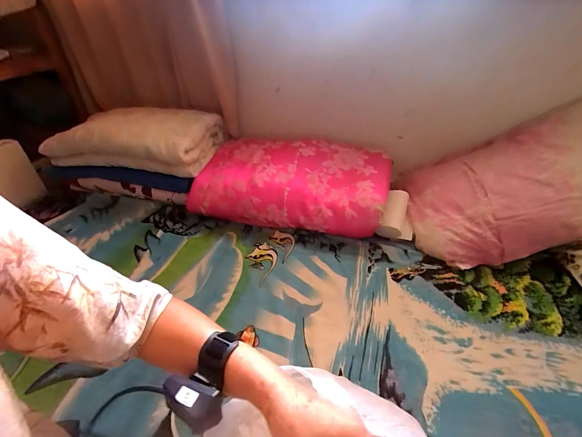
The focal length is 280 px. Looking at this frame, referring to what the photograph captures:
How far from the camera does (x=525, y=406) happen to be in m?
0.485

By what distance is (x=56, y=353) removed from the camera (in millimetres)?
267

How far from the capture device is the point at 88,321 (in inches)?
10.43

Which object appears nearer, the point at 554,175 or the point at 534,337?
the point at 534,337

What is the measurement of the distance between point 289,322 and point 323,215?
290 mm

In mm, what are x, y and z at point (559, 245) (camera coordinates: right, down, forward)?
(653, 66, 670)

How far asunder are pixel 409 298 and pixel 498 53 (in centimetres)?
67.8

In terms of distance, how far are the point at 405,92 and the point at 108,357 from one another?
90.4 cm

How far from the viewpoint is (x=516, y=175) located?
693mm

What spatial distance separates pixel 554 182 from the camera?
646mm

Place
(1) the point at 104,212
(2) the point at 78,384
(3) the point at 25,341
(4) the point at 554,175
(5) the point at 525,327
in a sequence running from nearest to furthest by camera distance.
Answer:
1. (3) the point at 25,341
2. (2) the point at 78,384
3. (5) the point at 525,327
4. (4) the point at 554,175
5. (1) the point at 104,212

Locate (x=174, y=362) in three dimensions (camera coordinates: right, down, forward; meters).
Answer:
(-0.140, 0.172, 0.331)

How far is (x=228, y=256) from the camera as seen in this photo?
746 mm

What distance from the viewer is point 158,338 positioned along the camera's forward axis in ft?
1.089

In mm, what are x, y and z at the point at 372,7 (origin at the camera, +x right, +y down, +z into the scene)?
(120, -312, 407)

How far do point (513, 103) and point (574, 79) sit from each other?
132 mm

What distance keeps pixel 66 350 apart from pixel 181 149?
613mm

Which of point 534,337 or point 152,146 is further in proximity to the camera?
point 152,146

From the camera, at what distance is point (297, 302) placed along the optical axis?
65.2 centimetres

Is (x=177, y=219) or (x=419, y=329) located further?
(x=177, y=219)

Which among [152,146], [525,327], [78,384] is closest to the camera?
[78,384]

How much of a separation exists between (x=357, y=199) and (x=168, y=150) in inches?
21.56

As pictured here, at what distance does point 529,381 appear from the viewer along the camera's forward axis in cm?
51.0
